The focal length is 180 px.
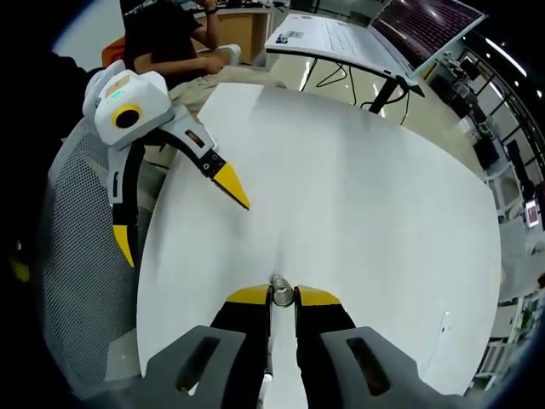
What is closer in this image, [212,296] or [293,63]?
[212,296]

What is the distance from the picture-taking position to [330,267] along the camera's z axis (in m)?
0.229

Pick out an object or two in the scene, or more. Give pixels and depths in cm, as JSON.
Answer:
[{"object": "spring", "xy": [282, 294], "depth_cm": 11.5}]

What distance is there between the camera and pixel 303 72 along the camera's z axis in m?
1.539

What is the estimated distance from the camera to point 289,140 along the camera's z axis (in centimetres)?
29.0

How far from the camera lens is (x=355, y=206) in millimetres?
263

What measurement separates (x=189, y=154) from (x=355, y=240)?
24.1 cm

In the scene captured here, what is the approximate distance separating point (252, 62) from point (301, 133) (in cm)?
183.1

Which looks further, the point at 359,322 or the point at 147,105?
the point at 359,322

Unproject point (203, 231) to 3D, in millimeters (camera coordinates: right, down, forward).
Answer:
(-104, 32, 228)

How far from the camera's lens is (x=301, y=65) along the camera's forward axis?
5.249ft

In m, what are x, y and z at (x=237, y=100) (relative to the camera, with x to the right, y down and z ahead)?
(-0.087, -0.218, 0.315)

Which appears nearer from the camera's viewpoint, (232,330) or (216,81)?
(232,330)

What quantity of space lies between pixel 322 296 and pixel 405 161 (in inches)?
14.42

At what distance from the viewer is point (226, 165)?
16.5 cm

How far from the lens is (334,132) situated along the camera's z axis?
0.309 meters

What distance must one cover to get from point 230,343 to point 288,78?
194.2 centimetres

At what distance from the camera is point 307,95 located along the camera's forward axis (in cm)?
34.1
